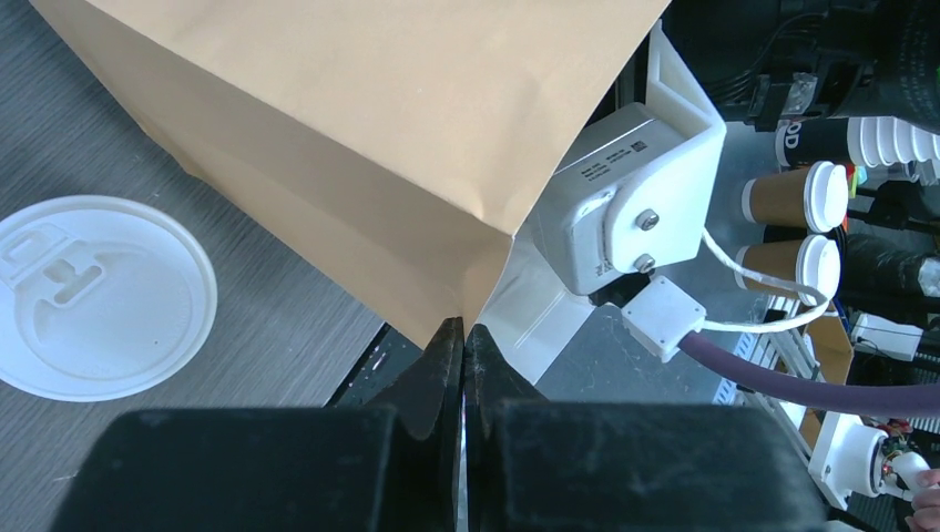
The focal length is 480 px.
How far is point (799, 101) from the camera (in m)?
0.16
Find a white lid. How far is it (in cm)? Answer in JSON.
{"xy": [827, 182], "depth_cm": 59.8}
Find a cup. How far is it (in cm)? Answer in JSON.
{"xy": [797, 198], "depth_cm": 60.4}
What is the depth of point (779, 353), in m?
0.76
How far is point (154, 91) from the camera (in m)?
0.19
